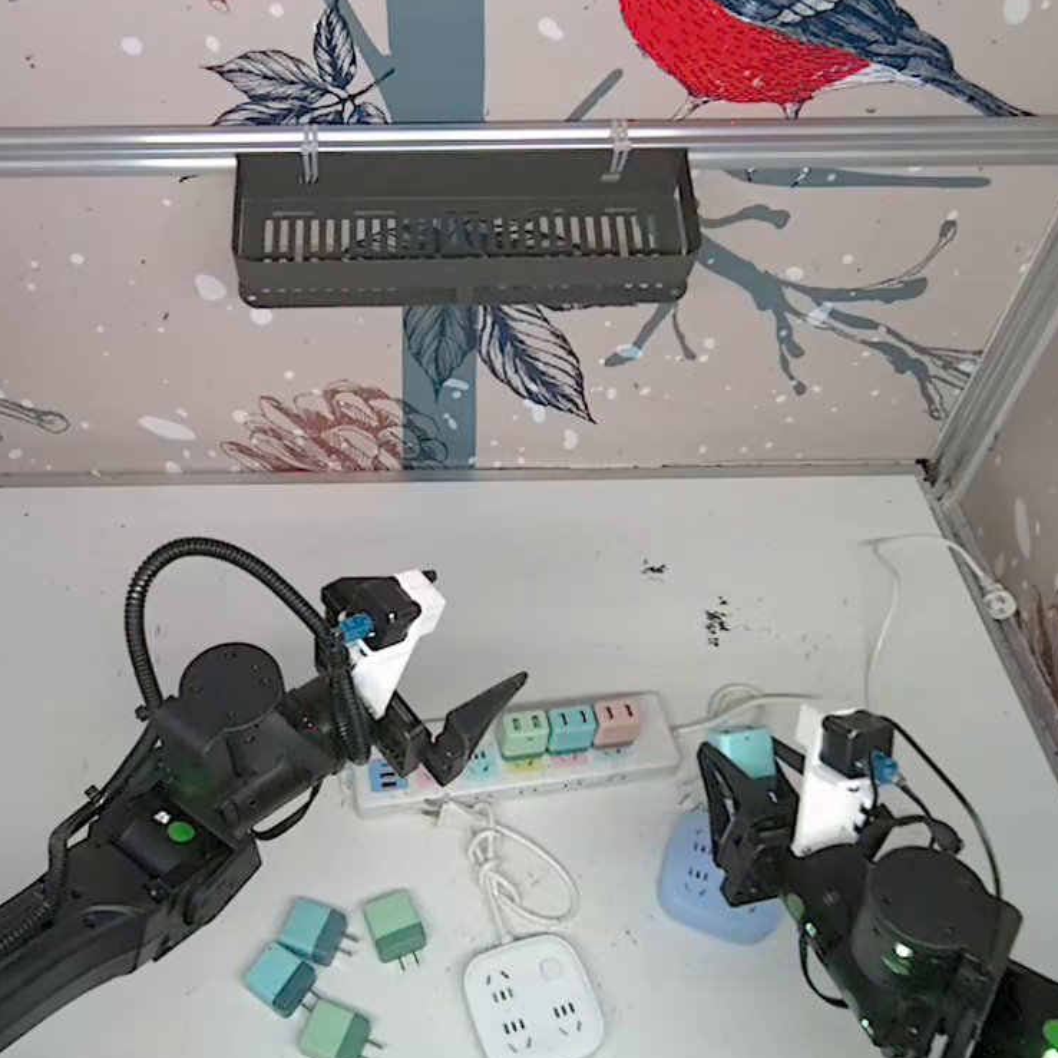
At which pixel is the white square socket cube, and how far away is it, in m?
(534, 1002), 0.824 m
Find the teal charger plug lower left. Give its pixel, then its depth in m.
(283, 979), 0.841 m
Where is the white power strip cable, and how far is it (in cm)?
(1001, 605), 114.4 cm
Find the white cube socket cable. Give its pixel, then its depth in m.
(518, 870), 0.924 m
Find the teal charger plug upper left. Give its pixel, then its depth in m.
(316, 929), 0.871 m
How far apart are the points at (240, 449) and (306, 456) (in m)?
0.079
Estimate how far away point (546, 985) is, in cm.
83.1
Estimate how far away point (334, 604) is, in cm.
68.7
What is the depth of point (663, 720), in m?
0.989
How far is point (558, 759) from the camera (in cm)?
95.9
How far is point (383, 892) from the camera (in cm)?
90.0
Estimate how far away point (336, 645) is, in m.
0.662
